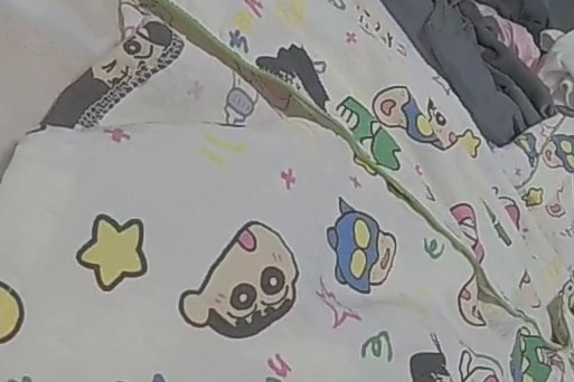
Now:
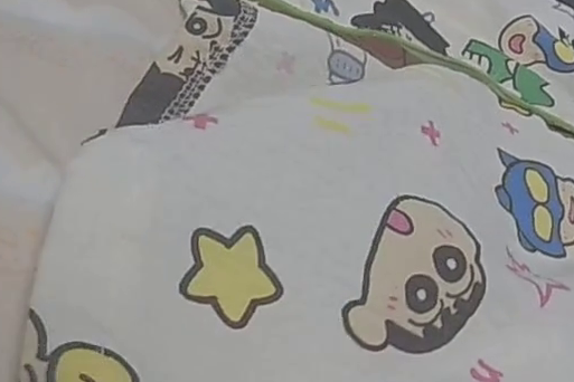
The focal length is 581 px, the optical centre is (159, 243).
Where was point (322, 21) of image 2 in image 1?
[232, 58]
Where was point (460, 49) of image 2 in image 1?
[336, 104]
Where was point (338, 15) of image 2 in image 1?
[247, 53]
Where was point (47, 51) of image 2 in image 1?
[3, 31]
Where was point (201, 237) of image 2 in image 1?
[101, 221]
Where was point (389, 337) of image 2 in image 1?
[209, 321]
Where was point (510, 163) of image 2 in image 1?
[346, 212]
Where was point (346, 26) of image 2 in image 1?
[250, 64]
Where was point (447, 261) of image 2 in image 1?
[270, 279]
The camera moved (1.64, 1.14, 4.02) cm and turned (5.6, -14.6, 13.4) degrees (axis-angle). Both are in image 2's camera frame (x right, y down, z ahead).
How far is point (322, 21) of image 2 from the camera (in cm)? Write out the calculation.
In image 1: (232, 58)
Lens distortion: too large to triangulate
Estimated depth ≈ 21.5 cm
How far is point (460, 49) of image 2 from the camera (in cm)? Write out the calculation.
In image 1: (336, 104)
Lens distortion: too large to triangulate
Estimated depth ≈ 25.4 cm
